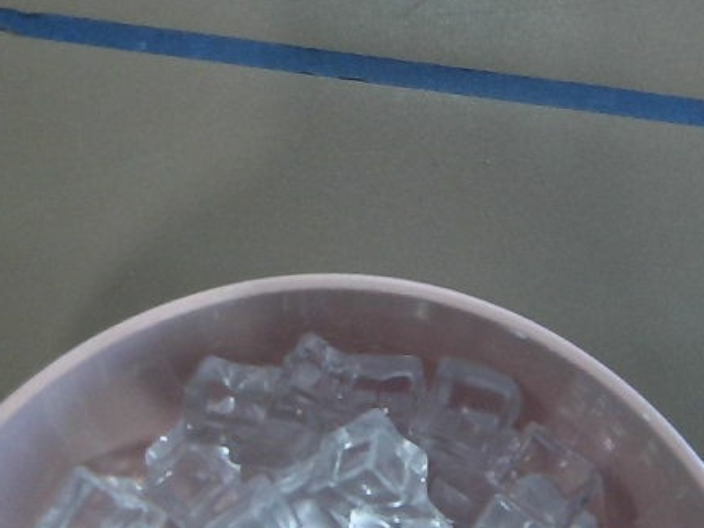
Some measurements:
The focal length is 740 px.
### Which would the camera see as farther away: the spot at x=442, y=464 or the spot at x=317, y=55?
The spot at x=317, y=55.

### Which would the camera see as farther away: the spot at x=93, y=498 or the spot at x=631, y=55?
The spot at x=631, y=55.

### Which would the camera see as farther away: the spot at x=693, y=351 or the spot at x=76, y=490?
The spot at x=693, y=351.

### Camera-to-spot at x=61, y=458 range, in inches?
7.9in.

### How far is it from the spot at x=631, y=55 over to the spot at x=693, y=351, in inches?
4.3in.

